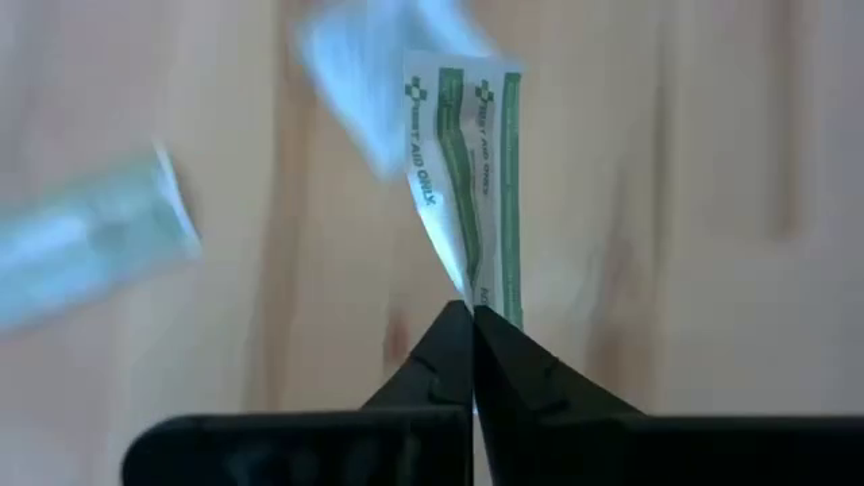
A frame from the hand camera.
How far off is the white packet at [461, 88] from whoever took this picture in inches? -> Roughly 3.9 in.
Give the true size of the white packet at [461, 88] along its longest axis. (in inches) -> Roughly 2.2 in.
